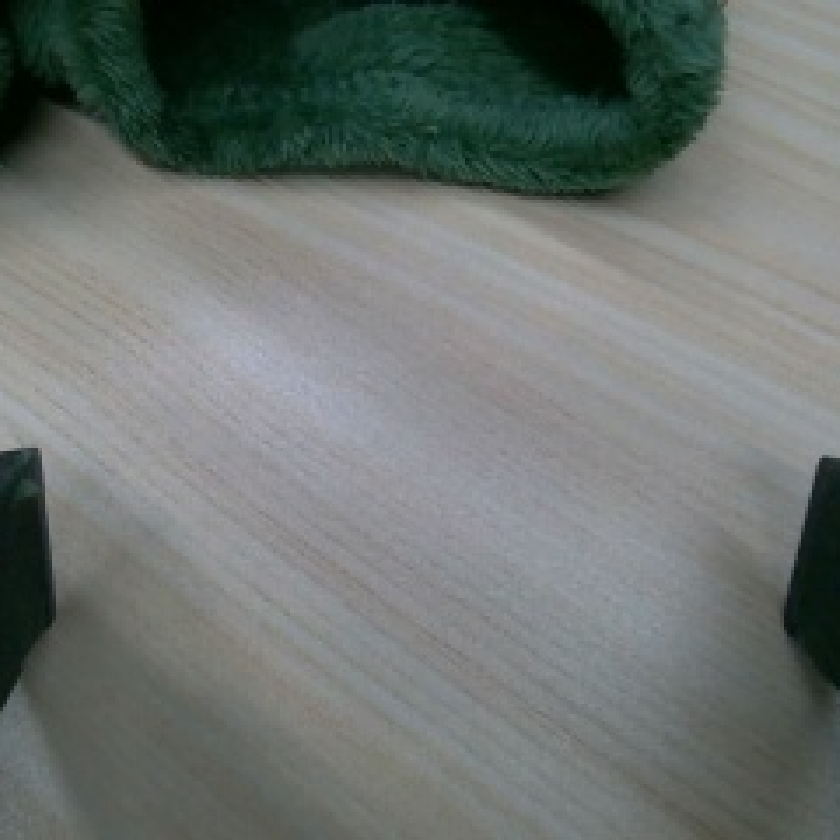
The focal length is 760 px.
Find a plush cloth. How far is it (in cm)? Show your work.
Position in the image: (519, 96)
Edge pixels: (75, 96), (715, 96)
Size in pixels = 715 - 75 = 640 px
Actual size ≈ 10.2 cm
Depth = focal length × actual size / size in pixels = 760 × 10.2 / 640 = 12.1 cm
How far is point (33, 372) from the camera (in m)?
0.11
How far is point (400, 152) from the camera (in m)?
0.13
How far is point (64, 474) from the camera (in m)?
0.11
